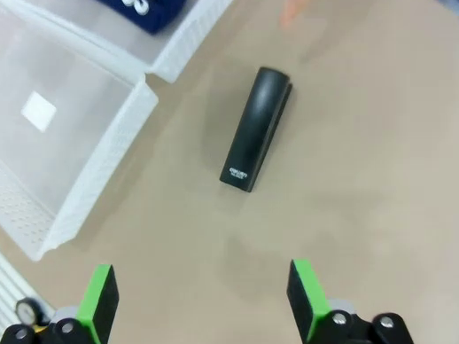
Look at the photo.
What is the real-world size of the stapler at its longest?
Approx. 4.3 inches

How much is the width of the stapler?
Approx. 1.3 inches

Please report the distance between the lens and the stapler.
Approx. 10.7 inches

